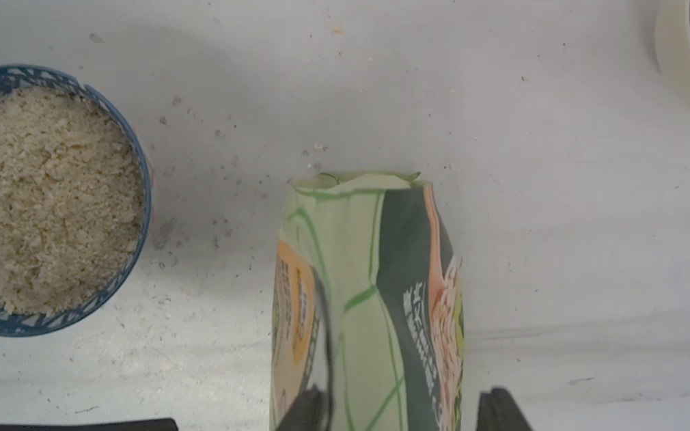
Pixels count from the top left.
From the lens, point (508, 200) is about 10.8 in away.
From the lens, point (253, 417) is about 11.7 in away.
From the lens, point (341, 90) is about 10.9 in away.
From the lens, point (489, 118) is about 10.7 in away.
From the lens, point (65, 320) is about 9.4 in away.
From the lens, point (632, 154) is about 10.5 in away.
